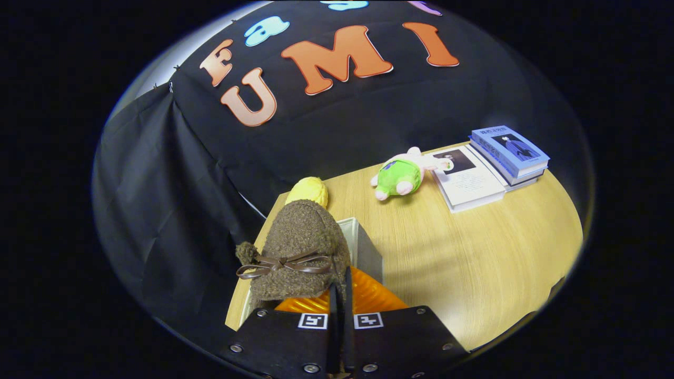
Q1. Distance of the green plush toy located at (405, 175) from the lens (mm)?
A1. 401 mm

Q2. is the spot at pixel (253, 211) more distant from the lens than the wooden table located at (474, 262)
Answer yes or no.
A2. yes

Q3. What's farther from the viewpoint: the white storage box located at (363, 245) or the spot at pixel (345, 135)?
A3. the spot at pixel (345, 135)

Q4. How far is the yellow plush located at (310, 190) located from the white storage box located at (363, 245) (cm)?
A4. 34.6 cm

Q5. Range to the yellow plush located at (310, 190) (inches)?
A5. 21.9 in

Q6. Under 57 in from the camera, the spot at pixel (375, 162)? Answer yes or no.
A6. yes

